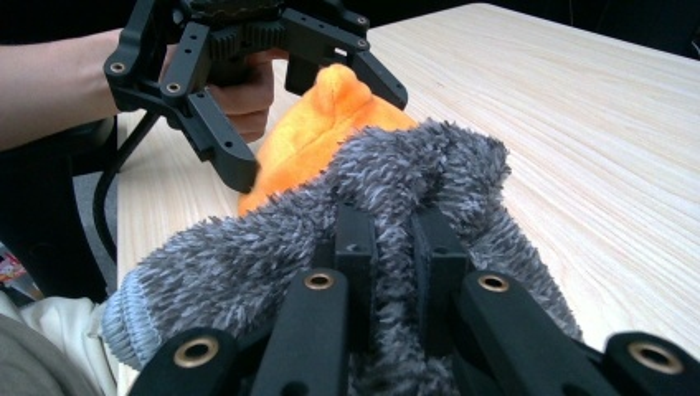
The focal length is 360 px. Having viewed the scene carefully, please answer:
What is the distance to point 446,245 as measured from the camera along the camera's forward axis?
0.234 ft

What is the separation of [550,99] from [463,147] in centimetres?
33.5

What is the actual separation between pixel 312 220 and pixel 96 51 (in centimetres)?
26.8

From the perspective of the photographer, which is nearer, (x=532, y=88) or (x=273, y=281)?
(x=273, y=281)

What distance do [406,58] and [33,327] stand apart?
482 mm

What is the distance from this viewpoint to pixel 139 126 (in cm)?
30.9

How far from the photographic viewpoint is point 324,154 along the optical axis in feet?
0.383

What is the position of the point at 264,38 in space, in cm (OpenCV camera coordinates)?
(-4.7, -8.8, 19.8)

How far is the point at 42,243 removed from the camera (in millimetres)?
382

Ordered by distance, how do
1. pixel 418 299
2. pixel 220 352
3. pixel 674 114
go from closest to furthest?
1. pixel 220 352
2. pixel 418 299
3. pixel 674 114

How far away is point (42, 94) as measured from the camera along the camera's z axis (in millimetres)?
263

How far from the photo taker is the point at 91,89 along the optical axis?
0.871 ft

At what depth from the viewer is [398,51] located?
0.492 meters

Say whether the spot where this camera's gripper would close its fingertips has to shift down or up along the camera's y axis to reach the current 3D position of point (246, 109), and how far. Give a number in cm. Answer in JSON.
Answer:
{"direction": "up", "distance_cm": 5.8}

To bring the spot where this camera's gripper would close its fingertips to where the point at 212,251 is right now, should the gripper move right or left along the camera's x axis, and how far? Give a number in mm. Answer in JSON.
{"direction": "left", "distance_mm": 38}

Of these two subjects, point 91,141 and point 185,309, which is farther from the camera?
point 91,141

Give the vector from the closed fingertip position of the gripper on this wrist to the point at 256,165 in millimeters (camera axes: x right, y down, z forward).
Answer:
(-45, -19, 29)

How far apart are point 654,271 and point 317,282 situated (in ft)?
0.757

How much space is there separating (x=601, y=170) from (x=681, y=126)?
10.7 cm

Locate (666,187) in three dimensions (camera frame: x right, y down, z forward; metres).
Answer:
(0.226, -0.007, 0.255)

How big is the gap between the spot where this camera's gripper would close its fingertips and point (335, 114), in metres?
0.036

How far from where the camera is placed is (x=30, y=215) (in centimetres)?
36.1

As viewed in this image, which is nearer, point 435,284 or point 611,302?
point 435,284

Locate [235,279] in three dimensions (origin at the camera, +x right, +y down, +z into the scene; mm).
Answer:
(-25, 18, 77)

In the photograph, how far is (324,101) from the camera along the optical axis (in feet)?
0.373

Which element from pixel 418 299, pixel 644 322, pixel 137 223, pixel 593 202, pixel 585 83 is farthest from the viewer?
pixel 585 83

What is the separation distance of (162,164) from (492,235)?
1.059 ft
